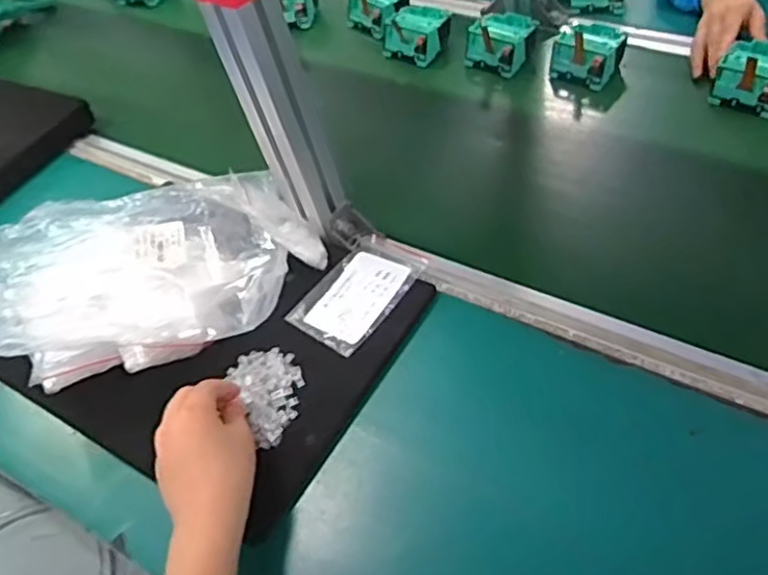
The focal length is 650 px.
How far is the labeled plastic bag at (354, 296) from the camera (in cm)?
59.1
